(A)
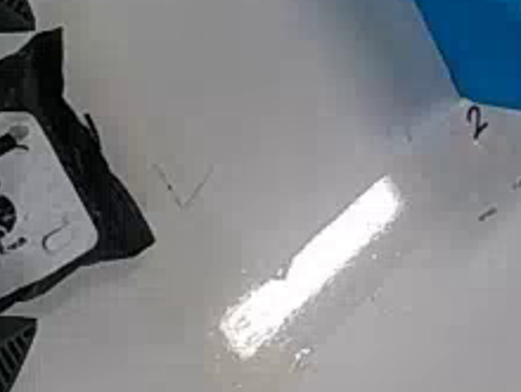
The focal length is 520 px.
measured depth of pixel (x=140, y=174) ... 8.6 inches.
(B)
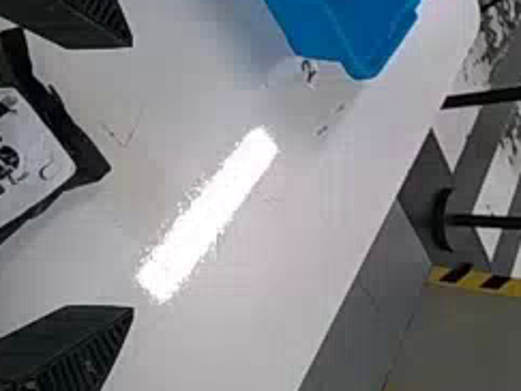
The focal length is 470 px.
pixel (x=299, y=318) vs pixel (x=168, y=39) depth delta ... 3.8 inches.
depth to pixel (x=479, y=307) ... 73.4 inches.
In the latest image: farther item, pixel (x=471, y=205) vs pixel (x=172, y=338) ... Pixel (x=471, y=205).
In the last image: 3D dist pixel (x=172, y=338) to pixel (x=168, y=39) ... 8.2 inches.
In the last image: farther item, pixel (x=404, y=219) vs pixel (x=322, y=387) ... Pixel (x=404, y=219).
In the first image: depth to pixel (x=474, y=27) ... 10.1 inches.
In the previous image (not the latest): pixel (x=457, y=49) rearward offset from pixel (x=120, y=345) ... 2.4 inches.
